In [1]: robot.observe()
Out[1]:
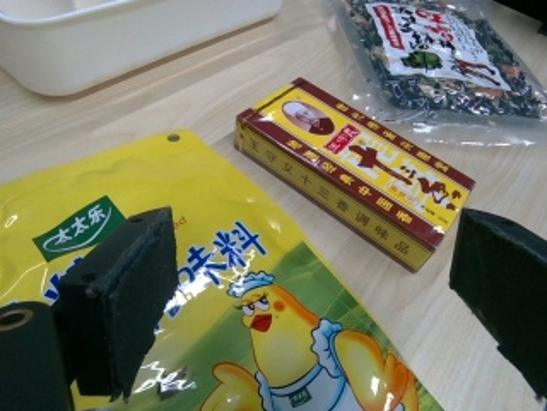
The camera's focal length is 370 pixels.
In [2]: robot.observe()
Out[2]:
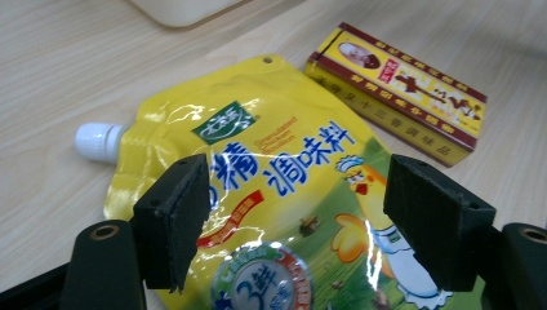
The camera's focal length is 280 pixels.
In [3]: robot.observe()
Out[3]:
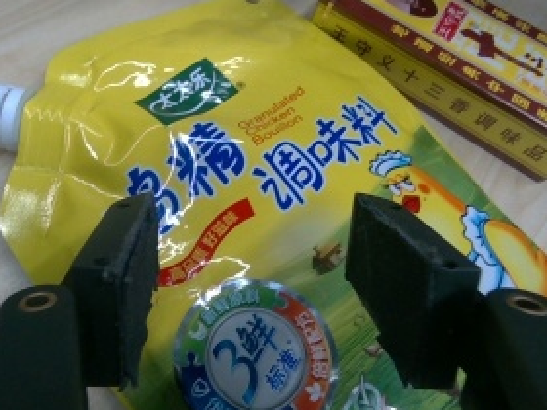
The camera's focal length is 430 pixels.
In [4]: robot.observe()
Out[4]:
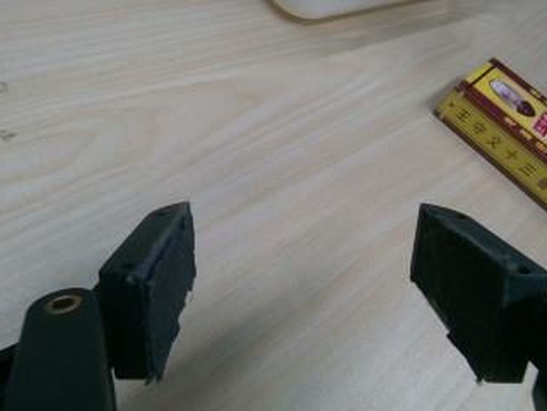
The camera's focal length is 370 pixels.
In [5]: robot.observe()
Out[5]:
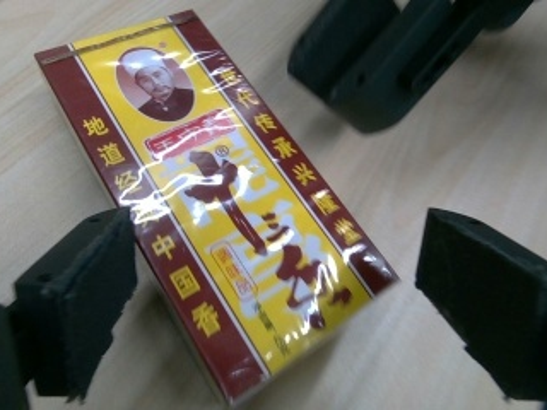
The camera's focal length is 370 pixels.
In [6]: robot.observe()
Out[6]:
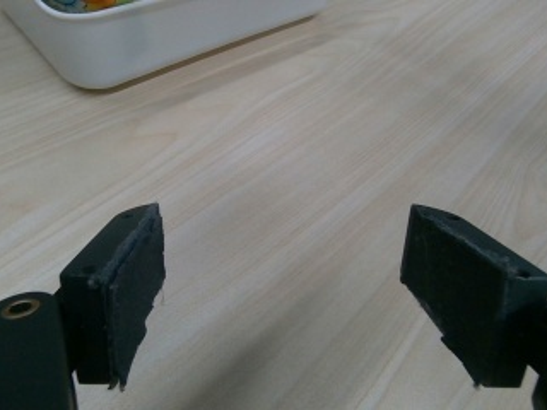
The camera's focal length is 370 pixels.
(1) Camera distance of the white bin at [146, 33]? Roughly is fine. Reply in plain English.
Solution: It's roughly 8 in from the lens.
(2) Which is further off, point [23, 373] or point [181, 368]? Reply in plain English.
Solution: The more distant is point [181, 368].
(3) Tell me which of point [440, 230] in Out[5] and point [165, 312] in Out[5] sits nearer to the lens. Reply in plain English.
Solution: Point [440, 230] in Out[5] is nearer.
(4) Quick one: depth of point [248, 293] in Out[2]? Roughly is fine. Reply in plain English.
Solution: Its depth is about 5 in.
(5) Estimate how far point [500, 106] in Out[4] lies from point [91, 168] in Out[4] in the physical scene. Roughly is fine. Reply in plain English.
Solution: I'd say 9 in.
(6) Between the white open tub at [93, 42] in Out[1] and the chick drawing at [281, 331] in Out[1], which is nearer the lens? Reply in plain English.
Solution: The chick drawing sits closer.
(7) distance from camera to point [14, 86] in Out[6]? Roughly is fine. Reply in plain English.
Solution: Around 8 in.
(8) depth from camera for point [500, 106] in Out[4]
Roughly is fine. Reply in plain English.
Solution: That's 8 in.
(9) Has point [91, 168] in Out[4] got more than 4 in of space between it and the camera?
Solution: yes
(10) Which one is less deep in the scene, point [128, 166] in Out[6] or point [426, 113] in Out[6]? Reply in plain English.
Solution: Point [128, 166] in Out[6] is closer to the camera.
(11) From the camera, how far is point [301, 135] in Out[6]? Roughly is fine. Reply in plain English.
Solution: Point [301, 135] in Out[6] sits about 9 in away.
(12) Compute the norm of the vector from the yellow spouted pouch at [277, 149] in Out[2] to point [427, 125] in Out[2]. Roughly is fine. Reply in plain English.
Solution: 4 in
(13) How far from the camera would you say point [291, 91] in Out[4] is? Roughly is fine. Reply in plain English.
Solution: Close to 8 in.
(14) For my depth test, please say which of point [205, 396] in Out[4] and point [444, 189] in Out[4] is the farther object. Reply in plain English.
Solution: Point [444, 189] in Out[4] is the farther one.
